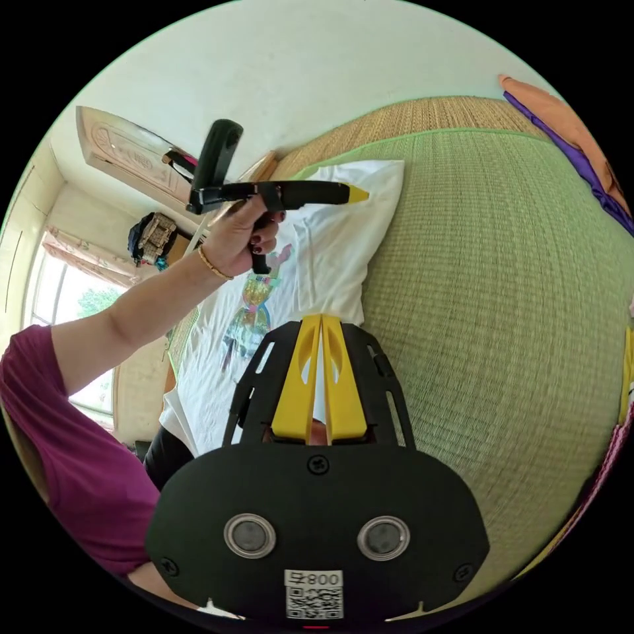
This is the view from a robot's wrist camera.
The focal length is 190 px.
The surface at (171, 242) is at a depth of 1.554 m.
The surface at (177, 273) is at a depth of 0.194 m.
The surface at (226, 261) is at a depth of 0.206 m.
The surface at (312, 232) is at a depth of 0.266 m.
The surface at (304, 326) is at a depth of 0.107 m.
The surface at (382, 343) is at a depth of 0.154 m.
